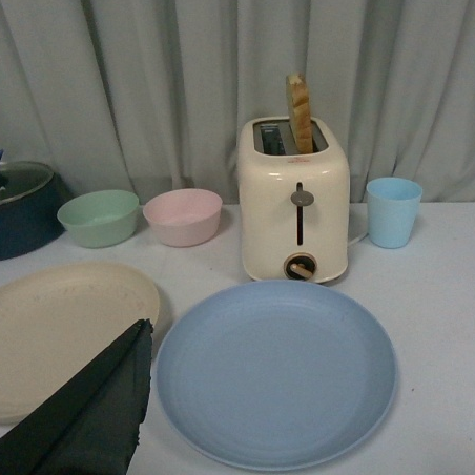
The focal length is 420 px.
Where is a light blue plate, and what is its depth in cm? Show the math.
Position in the image: (276, 372)
Edges: (157, 375), (395, 375)
Size in pixels = 395 - 157 = 238 px
Actual size ≈ 21.8 cm
Distance = focal length * actual size / size in pixels = 420 * 21.8 / 238 = 38.5 cm
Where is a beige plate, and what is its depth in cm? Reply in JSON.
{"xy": [17, 343], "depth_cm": 45.0}
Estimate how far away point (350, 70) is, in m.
0.572
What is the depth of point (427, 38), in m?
0.558
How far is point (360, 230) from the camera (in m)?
0.634
